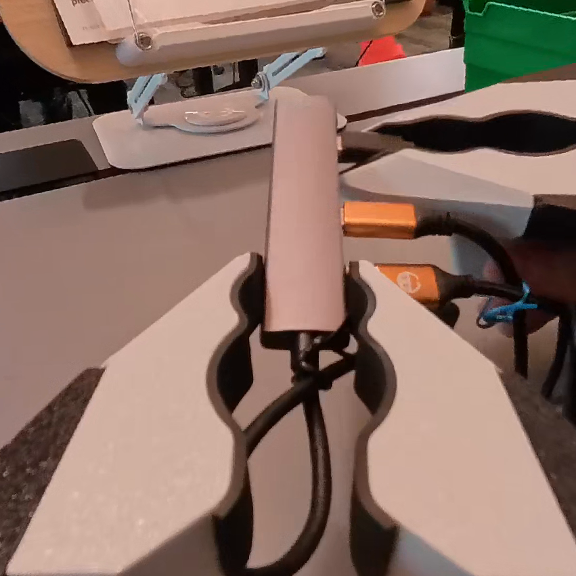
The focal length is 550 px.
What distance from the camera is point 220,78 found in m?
2.398

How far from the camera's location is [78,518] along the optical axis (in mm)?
69

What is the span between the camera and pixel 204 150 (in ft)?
1.615

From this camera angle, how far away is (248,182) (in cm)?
44.1

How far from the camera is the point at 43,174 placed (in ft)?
1.561

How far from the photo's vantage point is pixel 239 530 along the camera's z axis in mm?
75
